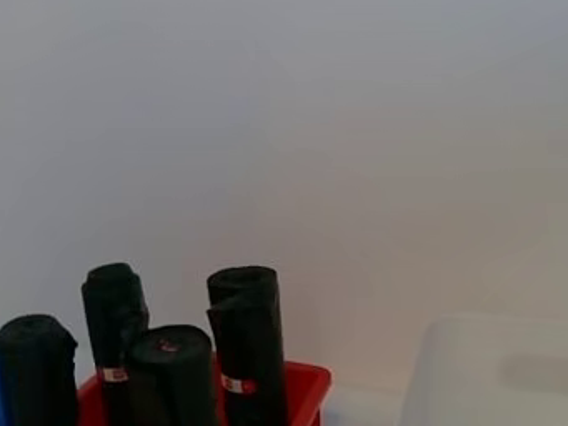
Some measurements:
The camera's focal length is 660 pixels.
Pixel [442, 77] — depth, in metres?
It's roughly 0.509 m from the lens.

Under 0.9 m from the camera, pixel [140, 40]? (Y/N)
Y

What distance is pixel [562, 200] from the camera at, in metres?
0.502 m from the camera.

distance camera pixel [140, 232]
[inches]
About 25.2 in.

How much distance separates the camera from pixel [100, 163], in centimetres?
I'd estimate 63.1 cm.

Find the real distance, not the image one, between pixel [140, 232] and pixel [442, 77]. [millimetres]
My estimate is 314 mm.

